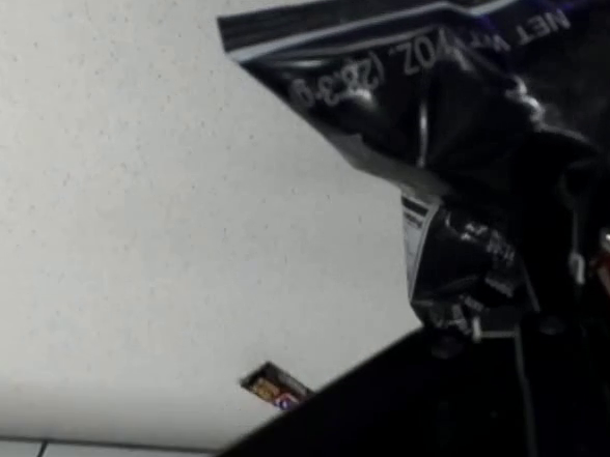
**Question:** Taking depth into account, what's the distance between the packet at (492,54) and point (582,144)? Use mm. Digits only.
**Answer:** 23

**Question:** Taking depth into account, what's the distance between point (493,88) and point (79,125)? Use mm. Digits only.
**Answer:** 541

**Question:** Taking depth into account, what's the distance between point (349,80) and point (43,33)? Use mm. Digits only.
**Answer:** 513

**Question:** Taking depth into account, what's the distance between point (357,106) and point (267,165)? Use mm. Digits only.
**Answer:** 509

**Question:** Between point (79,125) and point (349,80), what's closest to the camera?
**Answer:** point (349,80)

